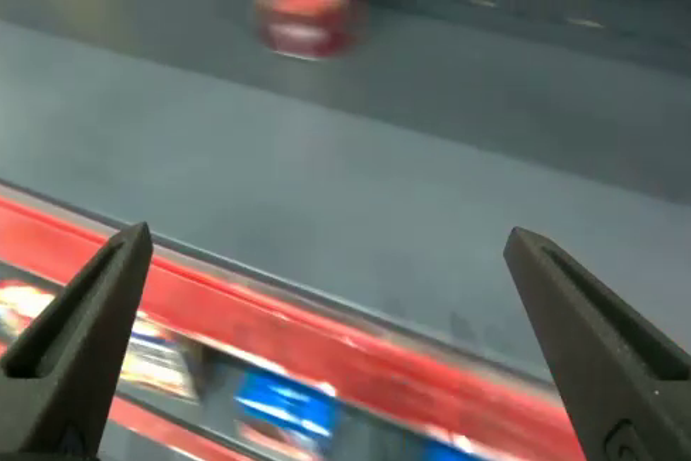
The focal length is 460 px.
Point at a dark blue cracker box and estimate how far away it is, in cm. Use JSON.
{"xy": [287, 422], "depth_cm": 44.4}
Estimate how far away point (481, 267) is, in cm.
26.1
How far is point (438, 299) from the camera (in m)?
0.248
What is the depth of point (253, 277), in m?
0.255
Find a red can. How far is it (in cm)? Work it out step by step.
Location: (305, 26)
Edge pixels: (262, 29), (351, 29)
Apparent size = 351 - 262 = 89 px
Actual size: about 7.3 cm
Depth = focal length * actual size / apparent size = 460 * 7.3 / 89 = 37.7 cm
